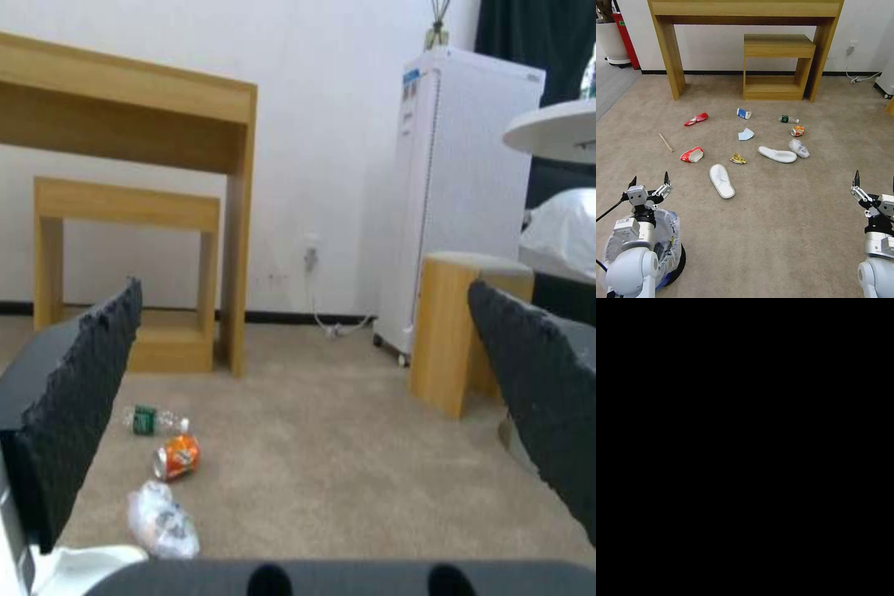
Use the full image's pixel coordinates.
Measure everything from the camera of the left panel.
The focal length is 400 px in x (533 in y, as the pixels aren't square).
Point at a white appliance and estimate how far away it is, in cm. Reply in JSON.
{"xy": [457, 191], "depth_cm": 171.1}
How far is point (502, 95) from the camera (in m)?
1.70
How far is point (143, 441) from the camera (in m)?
1.03
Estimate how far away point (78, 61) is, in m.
1.22
